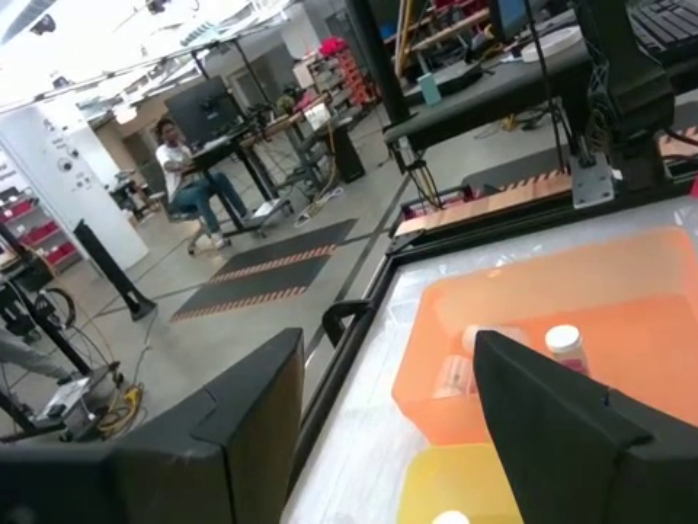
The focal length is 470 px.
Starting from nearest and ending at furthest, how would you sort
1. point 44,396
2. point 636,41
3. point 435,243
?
point 636,41
point 435,243
point 44,396

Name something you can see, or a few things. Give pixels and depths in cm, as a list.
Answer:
- orange tray (636,315): 43.9 cm

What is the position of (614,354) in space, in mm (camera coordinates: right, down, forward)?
(234, 81, 412)

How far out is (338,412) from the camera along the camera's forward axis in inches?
20.83

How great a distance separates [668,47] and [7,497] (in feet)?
3.265

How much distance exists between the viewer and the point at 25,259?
292.2 cm

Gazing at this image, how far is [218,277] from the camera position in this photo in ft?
13.119

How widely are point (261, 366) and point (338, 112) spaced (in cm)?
492.5

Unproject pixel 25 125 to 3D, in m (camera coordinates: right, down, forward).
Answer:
(-2.883, -1.211, 4.165)

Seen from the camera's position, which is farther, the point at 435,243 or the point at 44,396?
the point at 44,396

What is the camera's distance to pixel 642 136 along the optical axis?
56.6 centimetres

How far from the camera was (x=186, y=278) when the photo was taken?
442.3 cm

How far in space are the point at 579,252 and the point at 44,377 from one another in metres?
4.066

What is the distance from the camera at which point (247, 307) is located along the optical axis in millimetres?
3177

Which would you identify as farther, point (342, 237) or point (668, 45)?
point (342, 237)

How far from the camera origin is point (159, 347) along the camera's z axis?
3317 mm

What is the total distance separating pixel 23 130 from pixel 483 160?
3939mm

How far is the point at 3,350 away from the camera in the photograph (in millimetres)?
2982
